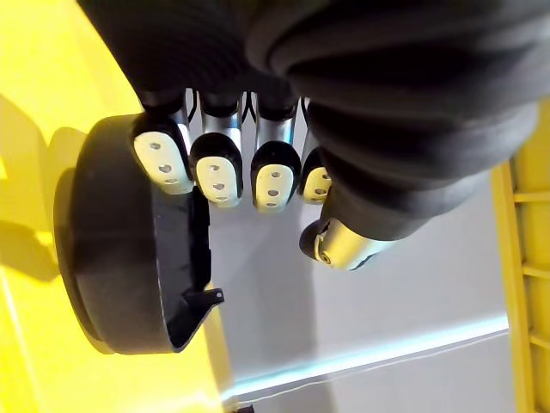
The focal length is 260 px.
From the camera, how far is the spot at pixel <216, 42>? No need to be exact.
61 mm
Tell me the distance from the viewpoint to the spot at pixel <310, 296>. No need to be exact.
793 mm
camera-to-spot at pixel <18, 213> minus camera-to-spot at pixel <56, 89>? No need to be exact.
-32 mm
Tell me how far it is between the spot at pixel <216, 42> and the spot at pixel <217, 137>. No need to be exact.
41 mm
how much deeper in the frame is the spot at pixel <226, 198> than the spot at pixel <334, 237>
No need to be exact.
24 mm
